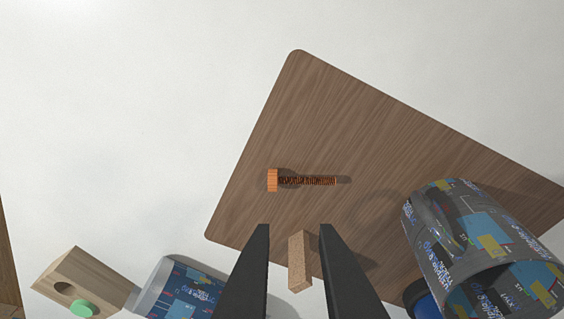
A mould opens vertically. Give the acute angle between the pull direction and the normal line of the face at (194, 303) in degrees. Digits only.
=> 55
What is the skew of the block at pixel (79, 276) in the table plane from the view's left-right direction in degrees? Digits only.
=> 53
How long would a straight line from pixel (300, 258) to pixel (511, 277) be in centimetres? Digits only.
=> 20.6
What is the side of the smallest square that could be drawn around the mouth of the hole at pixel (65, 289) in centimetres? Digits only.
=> 2.8
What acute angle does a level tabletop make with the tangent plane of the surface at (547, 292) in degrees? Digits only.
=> 90
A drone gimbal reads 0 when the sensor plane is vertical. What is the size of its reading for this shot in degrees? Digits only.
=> 60
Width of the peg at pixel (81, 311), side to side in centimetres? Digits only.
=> 2.8
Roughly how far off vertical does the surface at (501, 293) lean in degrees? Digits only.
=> 1
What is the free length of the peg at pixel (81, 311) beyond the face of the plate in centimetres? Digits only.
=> 0.7
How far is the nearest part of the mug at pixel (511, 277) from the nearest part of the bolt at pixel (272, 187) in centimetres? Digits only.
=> 7.0
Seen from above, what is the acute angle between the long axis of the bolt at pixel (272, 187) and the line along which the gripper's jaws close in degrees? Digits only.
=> 0
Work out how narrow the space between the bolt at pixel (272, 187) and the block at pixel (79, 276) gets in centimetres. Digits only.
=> 26.5
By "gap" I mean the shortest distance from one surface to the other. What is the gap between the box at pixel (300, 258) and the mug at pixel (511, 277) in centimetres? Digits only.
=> 10.7
